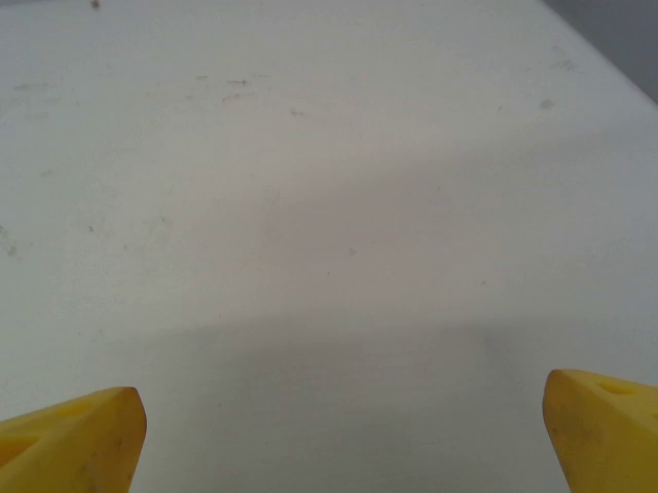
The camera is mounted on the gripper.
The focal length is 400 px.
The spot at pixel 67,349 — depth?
15.0 centimetres
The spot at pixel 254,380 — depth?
13.9 centimetres
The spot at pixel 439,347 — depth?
14.2 centimetres
